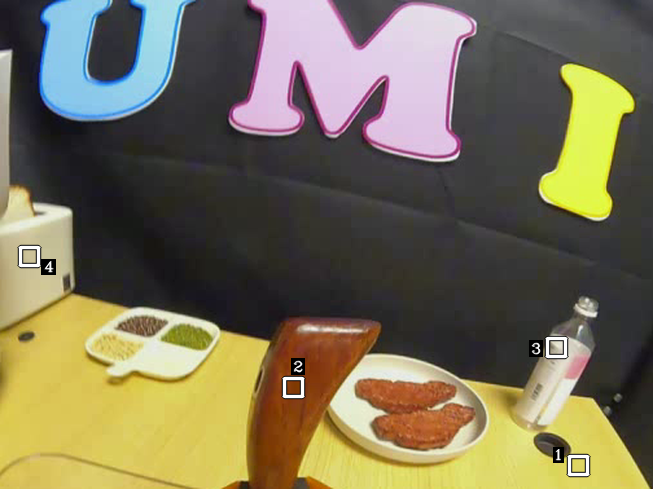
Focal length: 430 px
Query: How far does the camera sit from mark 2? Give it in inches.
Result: 4.0 in
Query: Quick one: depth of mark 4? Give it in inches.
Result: 19.0 in
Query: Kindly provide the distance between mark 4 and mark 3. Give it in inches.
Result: 28.0 in
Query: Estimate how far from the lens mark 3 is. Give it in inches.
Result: 17.0 in
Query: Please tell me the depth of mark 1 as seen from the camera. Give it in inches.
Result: 14.0 in
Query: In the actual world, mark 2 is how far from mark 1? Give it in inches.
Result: 18.5 in
